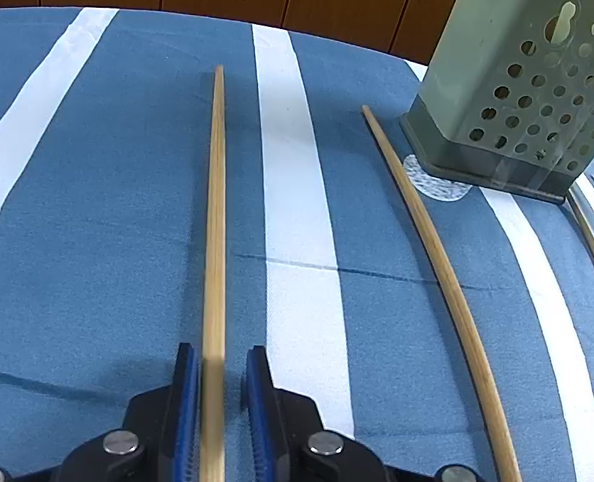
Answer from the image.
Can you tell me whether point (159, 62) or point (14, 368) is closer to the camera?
That would be point (14, 368).
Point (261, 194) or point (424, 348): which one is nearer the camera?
Point (424, 348) sits closer.
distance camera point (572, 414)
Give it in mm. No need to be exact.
153 mm.
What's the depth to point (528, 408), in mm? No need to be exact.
Looks like 149 mm.
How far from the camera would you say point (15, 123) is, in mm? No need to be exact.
Point (15, 123) sits about 170 mm away.
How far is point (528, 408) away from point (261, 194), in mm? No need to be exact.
~143 mm
